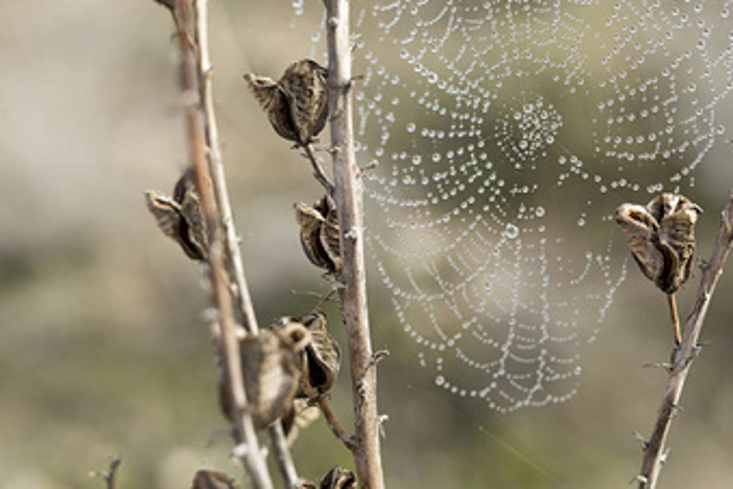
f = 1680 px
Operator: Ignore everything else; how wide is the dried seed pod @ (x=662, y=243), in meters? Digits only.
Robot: 0.01
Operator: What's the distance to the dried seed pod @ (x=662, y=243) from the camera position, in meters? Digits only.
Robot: 0.24
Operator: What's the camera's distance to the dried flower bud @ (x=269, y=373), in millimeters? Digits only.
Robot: 205
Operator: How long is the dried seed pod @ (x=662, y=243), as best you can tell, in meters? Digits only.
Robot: 0.02
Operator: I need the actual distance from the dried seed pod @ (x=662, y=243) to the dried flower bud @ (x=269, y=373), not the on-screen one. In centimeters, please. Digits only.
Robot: 7
